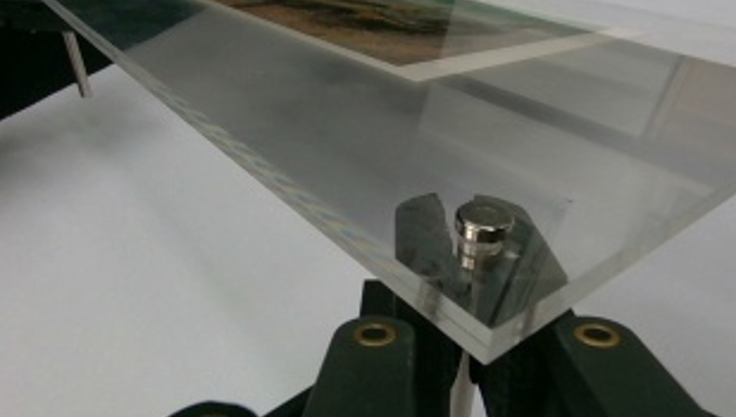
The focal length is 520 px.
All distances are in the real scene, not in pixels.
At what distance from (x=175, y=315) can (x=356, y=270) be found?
69 millimetres

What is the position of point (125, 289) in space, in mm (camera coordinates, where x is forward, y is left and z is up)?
(210, 95, -32)

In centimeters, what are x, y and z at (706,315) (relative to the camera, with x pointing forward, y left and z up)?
(13.9, -9.6, -3.1)

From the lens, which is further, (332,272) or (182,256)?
(182,256)

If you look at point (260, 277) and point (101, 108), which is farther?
point (101, 108)

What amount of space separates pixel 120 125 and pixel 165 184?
0.085 m

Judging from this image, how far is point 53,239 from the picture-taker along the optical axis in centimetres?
24.8

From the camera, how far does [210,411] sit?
0.061 metres

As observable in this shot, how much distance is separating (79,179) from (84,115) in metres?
0.079

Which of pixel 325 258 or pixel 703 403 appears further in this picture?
pixel 325 258

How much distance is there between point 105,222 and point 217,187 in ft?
0.176

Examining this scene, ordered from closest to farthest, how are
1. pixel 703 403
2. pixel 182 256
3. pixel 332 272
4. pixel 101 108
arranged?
1. pixel 703 403
2. pixel 332 272
3. pixel 182 256
4. pixel 101 108

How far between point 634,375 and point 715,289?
108 mm

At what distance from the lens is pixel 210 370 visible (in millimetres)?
171

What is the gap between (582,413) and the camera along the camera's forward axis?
2.39 inches

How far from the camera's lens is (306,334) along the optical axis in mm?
171

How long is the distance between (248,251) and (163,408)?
65mm

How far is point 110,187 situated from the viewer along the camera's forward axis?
0.884 feet

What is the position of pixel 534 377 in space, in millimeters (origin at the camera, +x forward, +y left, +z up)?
(76, -25, -26)

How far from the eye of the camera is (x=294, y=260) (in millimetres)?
198

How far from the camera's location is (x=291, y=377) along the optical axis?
0.161 m

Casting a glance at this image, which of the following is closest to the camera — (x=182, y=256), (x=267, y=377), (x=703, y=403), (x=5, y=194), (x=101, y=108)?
(x=703, y=403)

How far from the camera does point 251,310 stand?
0.607 ft
